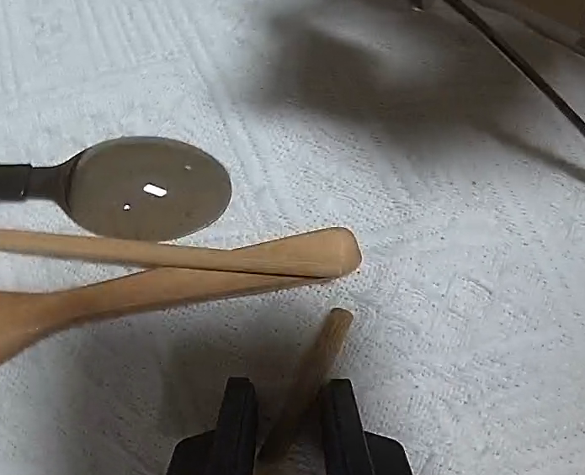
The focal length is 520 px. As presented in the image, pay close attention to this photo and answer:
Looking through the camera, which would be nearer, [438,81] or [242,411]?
[242,411]

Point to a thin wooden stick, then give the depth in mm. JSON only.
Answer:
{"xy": [314, 371], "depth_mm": 126}

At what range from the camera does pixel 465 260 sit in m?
0.136

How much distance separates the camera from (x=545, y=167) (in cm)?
14.5

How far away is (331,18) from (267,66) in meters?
0.030

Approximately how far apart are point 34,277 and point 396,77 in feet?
0.412

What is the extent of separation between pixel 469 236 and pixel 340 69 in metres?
0.066

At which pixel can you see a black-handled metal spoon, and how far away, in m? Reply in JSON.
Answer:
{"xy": [150, 194], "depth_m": 0.142}

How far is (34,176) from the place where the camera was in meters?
0.146

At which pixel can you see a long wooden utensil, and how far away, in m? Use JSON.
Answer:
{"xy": [82, 245], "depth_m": 0.139}

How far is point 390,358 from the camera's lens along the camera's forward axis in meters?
0.128

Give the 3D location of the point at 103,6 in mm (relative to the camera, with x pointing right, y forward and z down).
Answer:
(-70, 170, -87)

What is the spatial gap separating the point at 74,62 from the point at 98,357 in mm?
102

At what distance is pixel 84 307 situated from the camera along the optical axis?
0.131 metres

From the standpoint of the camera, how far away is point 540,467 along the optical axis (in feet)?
0.383

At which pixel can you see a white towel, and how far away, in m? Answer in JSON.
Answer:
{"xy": [453, 362], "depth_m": 0.127}

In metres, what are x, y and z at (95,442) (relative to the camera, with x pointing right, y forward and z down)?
(-0.052, 0.122, 0.054)

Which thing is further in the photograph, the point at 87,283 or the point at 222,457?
the point at 87,283

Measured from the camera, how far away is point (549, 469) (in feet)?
0.381

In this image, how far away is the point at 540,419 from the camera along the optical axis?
0.121 m

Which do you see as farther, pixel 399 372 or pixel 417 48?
pixel 417 48
